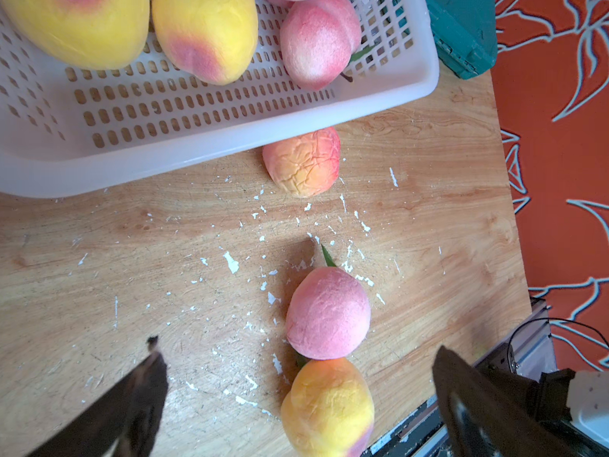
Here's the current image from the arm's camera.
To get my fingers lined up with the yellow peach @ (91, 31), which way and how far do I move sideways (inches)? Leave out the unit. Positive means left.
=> 4.5
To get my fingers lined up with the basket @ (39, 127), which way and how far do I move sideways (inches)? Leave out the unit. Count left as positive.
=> 5.6
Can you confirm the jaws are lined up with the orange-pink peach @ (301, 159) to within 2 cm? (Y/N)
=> N
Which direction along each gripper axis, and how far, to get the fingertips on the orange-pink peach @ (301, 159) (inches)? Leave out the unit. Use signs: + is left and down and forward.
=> [-0.4, -1.2, 6.1]
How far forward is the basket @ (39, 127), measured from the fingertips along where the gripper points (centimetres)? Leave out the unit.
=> 8.9
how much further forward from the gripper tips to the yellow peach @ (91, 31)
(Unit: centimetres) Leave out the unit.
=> 11.7
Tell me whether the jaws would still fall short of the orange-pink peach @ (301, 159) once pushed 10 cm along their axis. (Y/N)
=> Y
